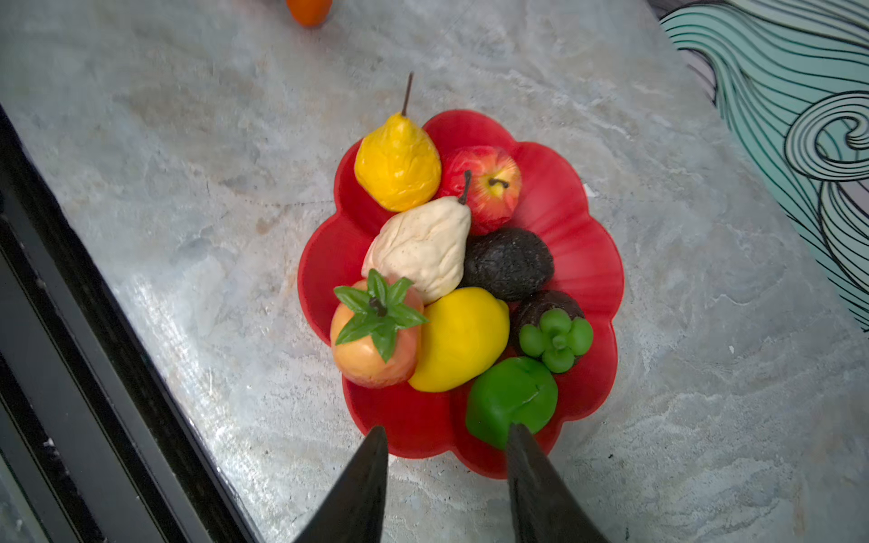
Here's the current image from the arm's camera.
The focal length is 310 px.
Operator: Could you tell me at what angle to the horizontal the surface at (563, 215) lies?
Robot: 50°.
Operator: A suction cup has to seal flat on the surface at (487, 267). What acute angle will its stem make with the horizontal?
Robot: 53°.
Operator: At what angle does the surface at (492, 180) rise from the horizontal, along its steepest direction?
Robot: 9°.
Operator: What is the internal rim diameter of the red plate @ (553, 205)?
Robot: 235 millimetres.
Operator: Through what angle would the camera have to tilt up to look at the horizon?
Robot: 70°.
